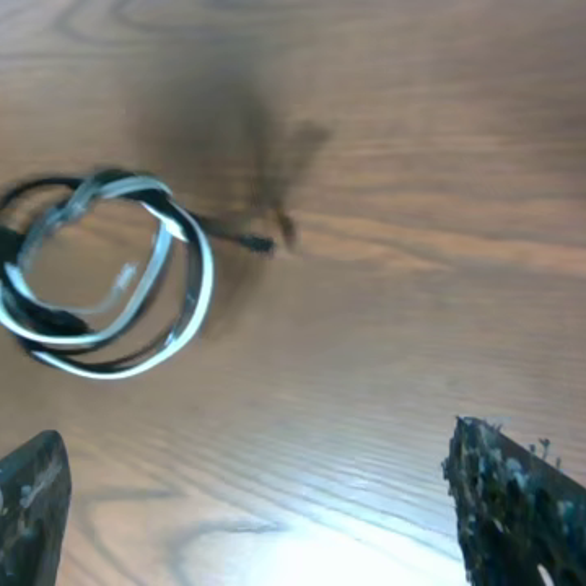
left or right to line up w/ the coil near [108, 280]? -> left
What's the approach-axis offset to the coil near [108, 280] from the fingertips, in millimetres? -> 356 millimetres
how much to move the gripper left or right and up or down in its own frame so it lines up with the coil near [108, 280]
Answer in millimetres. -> left 124 millimetres / down 115 millimetres
